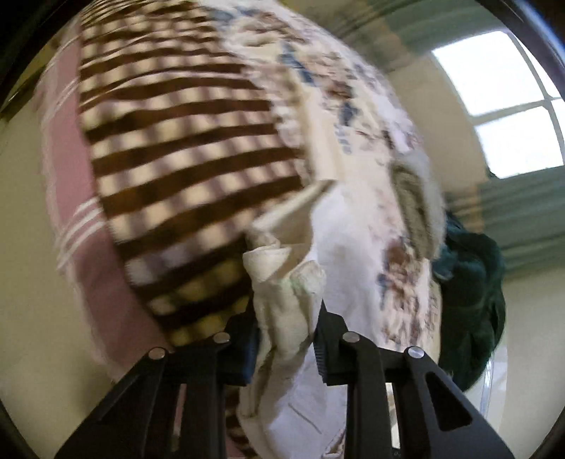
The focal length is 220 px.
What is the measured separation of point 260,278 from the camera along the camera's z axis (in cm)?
9.7

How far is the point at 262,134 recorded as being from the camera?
0.192m

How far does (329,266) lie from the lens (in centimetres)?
23.5

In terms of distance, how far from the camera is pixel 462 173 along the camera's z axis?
126.4 centimetres

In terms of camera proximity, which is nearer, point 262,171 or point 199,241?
point 199,241

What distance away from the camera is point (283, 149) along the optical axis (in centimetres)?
21.0

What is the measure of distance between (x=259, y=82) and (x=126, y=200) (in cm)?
19.6

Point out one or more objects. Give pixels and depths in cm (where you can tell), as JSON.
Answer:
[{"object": "pink cloth", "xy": [70, 197]}, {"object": "white pants", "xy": [282, 282]}, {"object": "rolled towel", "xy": [414, 205], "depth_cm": 47.7}, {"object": "dark green garment", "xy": [470, 282]}, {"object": "window", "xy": [500, 94]}, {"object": "brown checked blanket", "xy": [169, 149], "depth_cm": 13.2}]

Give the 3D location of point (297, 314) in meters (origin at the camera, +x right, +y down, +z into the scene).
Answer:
(0.007, 0.034, 0.092)

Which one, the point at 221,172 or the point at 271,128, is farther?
the point at 271,128

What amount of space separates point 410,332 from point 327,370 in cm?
50.7

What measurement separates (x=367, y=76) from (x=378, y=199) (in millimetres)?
710

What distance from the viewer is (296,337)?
0.091 meters

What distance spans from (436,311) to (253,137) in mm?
941

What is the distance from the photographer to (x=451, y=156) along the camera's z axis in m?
1.276

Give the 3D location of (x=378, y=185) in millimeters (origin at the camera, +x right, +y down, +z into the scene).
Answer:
(184, -102, 382)

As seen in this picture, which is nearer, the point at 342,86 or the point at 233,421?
the point at 233,421

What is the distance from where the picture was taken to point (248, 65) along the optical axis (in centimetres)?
19.6
